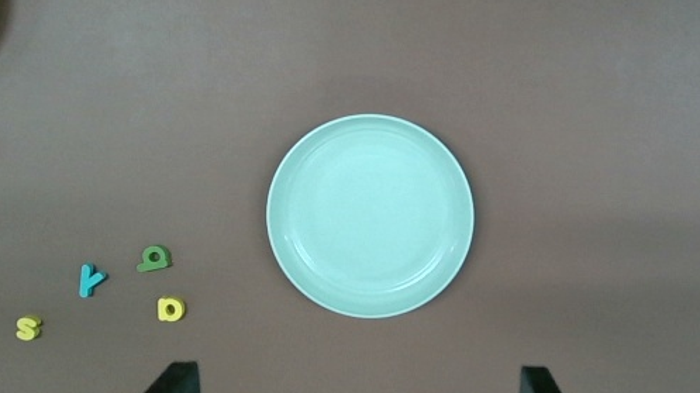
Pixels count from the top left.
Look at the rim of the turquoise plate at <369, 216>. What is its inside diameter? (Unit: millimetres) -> 188
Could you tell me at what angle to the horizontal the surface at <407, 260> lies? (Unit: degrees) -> 1
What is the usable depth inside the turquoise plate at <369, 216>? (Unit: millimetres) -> 16
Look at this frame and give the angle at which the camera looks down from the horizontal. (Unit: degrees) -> 79
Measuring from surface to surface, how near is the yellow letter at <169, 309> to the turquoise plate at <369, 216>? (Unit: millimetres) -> 116
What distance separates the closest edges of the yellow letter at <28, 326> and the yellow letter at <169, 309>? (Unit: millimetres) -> 125
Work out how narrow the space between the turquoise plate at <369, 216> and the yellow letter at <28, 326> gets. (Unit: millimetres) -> 265
